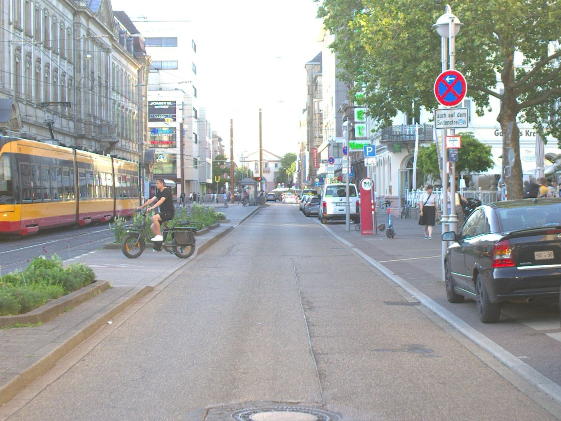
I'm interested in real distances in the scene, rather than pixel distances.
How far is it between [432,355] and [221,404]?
352cm

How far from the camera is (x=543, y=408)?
28.8 feet

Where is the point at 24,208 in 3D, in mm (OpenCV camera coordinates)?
(-7949, -72, 37402)

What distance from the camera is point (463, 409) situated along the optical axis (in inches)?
339

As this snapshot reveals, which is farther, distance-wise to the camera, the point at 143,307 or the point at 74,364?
the point at 143,307

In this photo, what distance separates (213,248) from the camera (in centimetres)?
3161

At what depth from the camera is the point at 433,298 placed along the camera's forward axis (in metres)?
17.8

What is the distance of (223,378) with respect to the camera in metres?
10.1

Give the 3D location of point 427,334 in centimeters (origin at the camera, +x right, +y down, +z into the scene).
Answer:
(165, 137, 1341)

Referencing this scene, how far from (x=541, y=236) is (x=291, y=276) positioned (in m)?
9.21

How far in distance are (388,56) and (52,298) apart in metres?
25.9

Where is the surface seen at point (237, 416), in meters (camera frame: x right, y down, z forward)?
(-0.30, 1.42, 8.36)

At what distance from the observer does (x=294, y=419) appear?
8.36 meters

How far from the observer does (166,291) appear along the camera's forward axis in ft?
61.6

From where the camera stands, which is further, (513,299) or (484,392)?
(513,299)

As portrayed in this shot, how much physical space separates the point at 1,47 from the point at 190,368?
203ft

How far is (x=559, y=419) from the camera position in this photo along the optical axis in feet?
27.4

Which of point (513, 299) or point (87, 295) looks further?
point (87, 295)

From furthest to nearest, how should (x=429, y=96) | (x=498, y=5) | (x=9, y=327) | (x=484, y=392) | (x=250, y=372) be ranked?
(x=429, y=96) → (x=498, y=5) → (x=9, y=327) → (x=250, y=372) → (x=484, y=392)

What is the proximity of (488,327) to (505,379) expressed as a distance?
3909 millimetres

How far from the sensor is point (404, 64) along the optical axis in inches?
1473

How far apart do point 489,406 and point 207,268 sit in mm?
16140

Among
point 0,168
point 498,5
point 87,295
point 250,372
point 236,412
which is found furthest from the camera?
point 0,168
